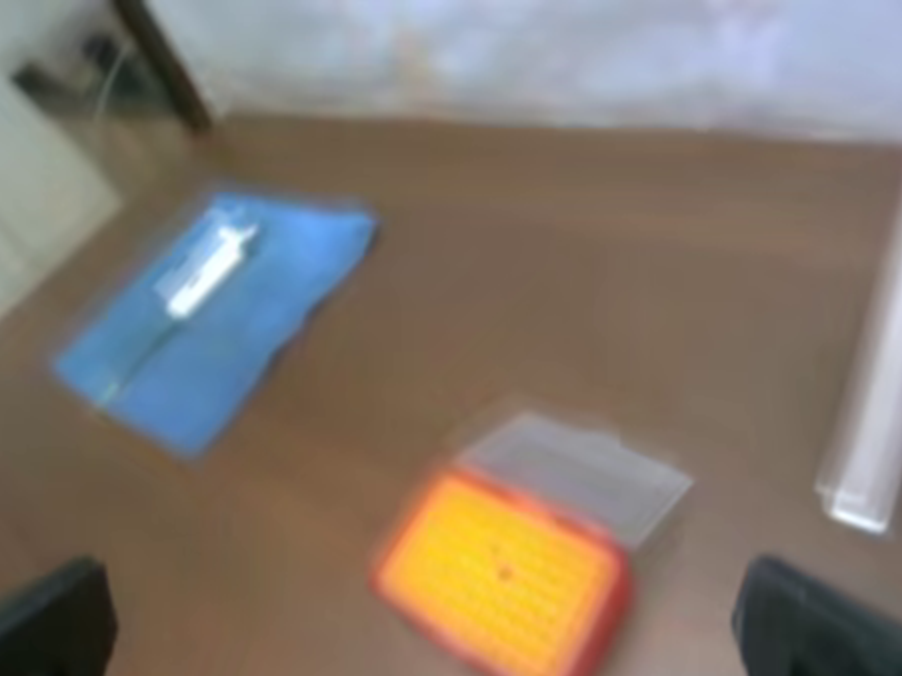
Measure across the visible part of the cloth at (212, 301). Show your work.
Physical size ~ 31.9 cm
Edge pixels: (118, 418), (296, 200)
Size in the image = sqrt((296 - 118)**2 + (418 - 200)**2) = 281 px
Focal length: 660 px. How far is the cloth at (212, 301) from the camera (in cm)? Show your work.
Depth = focal length * physical size / size in the image = 660 * 31.9 / 281 = 74.9 cm
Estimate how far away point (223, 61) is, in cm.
94.5
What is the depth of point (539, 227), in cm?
60.2
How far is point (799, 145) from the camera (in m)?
0.548
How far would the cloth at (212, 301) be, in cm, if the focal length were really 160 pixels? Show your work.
Depth = focal length * physical size / size in the image = 160 * 31.9 / 281 = 18.2 cm
